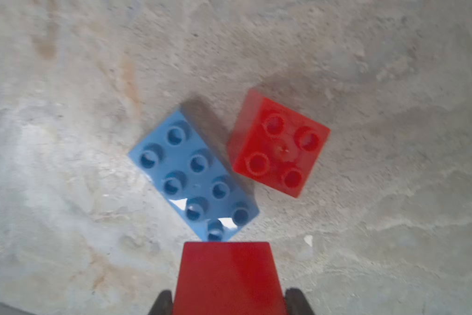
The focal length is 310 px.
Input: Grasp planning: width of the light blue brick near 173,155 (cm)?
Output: 3.1 centimeters.
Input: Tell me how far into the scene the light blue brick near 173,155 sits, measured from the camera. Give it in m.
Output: 0.146 meters.
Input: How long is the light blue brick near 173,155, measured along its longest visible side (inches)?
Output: 2.4 inches.
